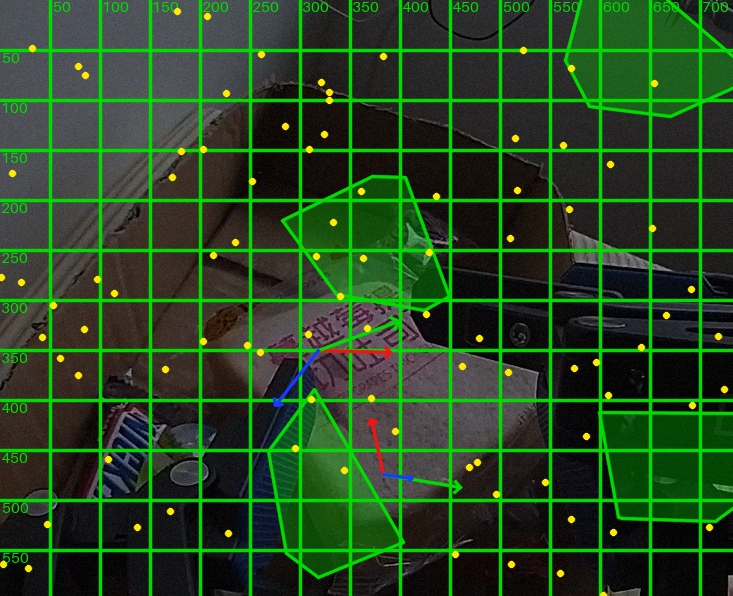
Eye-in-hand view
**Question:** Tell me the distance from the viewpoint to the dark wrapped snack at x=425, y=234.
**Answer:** It's roughly 0.243 meters from the lens.

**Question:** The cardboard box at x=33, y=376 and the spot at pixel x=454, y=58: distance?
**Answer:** About 0.638 meters, straight-line.

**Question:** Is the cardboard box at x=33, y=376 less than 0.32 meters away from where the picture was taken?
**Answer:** yep

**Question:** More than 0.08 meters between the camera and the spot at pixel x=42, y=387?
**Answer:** yep

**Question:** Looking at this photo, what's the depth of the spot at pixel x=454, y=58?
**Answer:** Its depth is about 0.632 meters.

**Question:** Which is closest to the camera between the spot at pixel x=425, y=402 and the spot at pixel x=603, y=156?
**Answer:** Should be the spot at pixel x=425, y=402.

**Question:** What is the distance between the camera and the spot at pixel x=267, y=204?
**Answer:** I'd say 0.281 meters.

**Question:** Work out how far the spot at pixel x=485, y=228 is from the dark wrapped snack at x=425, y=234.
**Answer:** About 0.068 meters, straight-line.

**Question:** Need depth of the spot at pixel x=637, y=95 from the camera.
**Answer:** Estimated at 0.605 meters.

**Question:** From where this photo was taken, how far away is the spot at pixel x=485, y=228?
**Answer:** The camera is 0.297 meters from the spot at pixel x=485, y=228.

